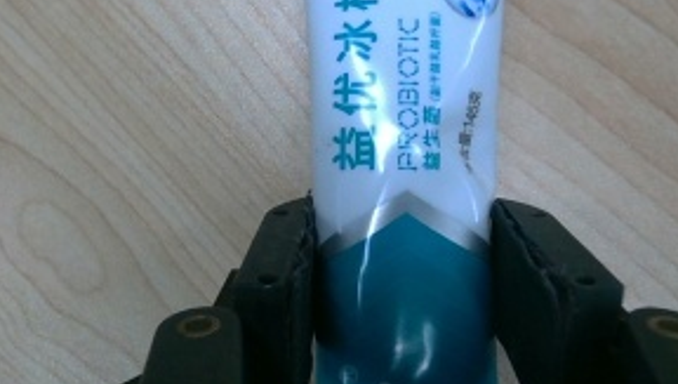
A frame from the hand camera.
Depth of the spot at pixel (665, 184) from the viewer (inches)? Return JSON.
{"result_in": 4.3}
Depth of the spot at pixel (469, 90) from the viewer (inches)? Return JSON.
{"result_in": 3.3}
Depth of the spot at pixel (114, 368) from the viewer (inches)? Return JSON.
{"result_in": 4.4}
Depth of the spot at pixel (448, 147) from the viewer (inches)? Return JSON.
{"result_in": 3.2}
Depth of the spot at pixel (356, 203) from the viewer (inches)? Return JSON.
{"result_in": 3.3}
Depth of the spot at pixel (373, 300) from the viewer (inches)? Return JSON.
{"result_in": 3.1}
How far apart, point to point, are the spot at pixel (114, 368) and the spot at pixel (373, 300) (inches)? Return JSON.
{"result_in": 2.6}
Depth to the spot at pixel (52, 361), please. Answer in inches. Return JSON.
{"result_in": 4.4}
